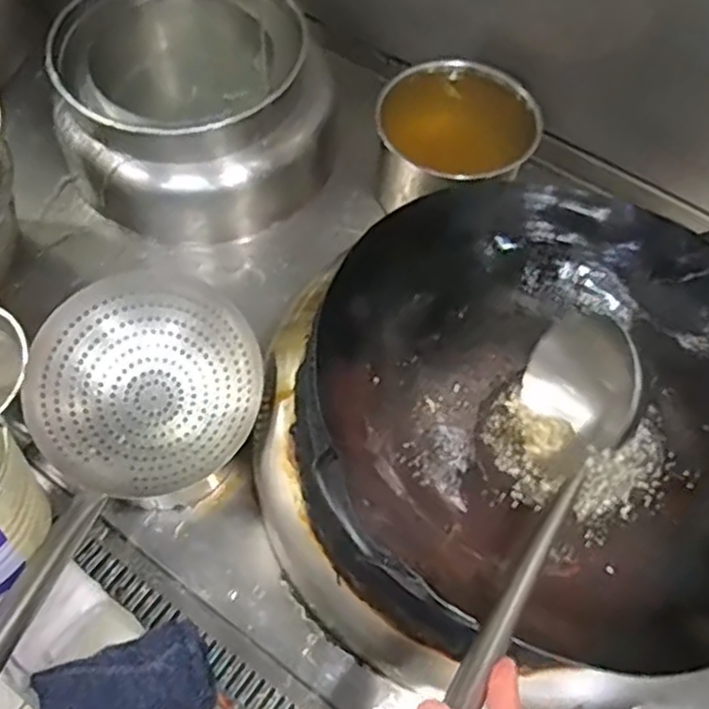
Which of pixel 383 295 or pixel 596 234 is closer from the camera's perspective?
pixel 383 295

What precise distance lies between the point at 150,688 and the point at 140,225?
1.952 ft

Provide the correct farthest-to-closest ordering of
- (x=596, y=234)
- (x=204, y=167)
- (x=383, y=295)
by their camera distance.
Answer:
(x=204, y=167) > (x=596, y=234) > (x=383, y=295)

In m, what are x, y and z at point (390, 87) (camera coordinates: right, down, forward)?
(0.042, -0.325, 0.893)

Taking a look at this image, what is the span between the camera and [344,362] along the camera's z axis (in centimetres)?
63.3

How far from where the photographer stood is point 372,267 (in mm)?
642

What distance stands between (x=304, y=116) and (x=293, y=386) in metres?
0.385

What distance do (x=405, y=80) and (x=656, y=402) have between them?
480mm

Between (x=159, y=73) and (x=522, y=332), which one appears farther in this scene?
(x=159, y=73)

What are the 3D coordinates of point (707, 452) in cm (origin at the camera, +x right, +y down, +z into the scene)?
(31.8, 9.0, 66.2)

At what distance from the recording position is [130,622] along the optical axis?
626 millimetres

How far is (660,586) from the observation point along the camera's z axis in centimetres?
56.9

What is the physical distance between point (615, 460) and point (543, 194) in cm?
26.0

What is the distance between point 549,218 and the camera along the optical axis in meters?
0.729

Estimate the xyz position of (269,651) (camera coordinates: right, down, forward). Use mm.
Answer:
(-85, 294, 680)

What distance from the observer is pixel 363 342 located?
25.49 inches

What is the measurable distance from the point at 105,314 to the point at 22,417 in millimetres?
138

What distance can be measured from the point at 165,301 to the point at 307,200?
11.28 inches

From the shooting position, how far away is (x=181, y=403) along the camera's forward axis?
2.483ft

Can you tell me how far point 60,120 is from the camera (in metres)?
0.878

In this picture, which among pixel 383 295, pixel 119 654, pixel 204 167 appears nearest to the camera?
pixel 119 654

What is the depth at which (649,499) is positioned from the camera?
64.7 cm

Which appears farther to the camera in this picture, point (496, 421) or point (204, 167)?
point (204, 167)
